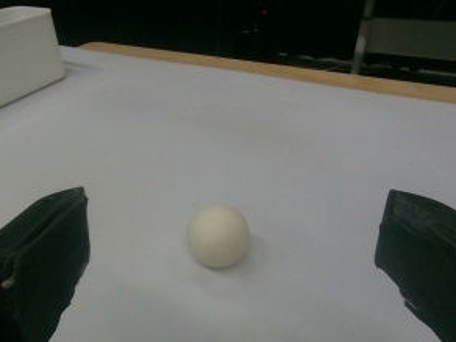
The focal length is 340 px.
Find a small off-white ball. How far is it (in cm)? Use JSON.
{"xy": [219, 236], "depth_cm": 20.2}
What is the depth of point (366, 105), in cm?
38.0
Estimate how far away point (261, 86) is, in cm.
44.0
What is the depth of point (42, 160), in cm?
34.2
